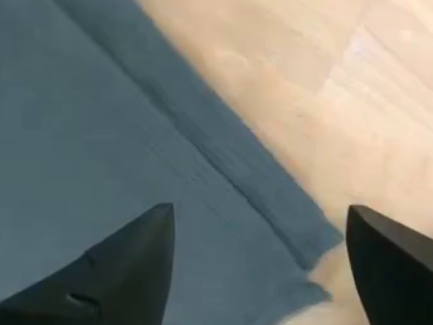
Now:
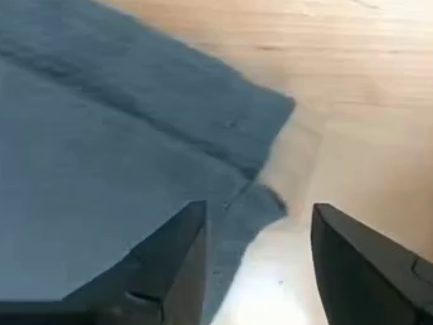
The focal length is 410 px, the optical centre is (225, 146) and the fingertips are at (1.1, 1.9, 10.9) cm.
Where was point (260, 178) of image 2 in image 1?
[311, 276]
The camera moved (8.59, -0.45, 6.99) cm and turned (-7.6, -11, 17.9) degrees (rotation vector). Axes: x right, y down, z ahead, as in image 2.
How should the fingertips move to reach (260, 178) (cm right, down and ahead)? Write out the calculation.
Match in image 1: (311, 276)
Lens distortion: small
Without the rotation = (311, 276) rotated by (7.6, 11, -17.9) degrees = (423, 180)
Parallax in x = 423 - 260 = 163 px
Pixels from centre = 423 - 225 = 198 px
Depth = (focal length * move right - pixels from centre * move ahead) / parallax = (410 * 8.59 - 198 * 6.99) / 163 = (3521.9 - 1384.02) / 163 = 2137.88 / 163 = 13.1 cm
Right of the camera = (x - centre x) * depth / focal length = (260 - 225) * 13.1 / 410 = 1.1 cm
Down from the camera = (y - centre y) * depth / focal length = (178 - 146) * 13.1 / 410 = 1.0 cm
Offset = (right, down, depth) - fingertips = (1.1, 1.0, 13.1) - (1.1, 1.9, 10.9) = (0.0, -0.9, 2.2) cm
Would closing now pinch that exact spot? no
